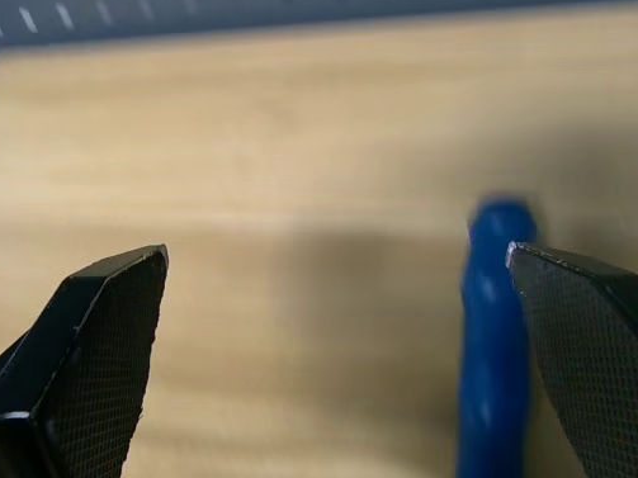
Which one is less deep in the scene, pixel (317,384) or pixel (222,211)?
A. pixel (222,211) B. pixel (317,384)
B
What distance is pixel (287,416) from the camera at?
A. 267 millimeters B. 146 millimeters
B
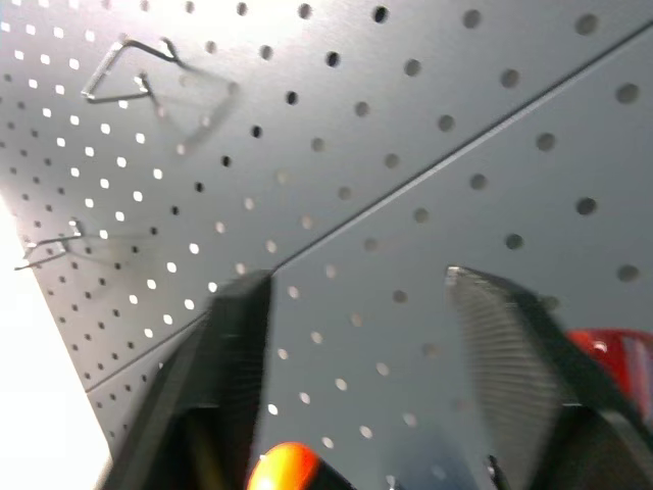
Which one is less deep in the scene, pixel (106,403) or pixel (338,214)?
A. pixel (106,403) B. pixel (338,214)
B
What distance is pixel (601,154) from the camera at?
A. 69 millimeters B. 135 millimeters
B
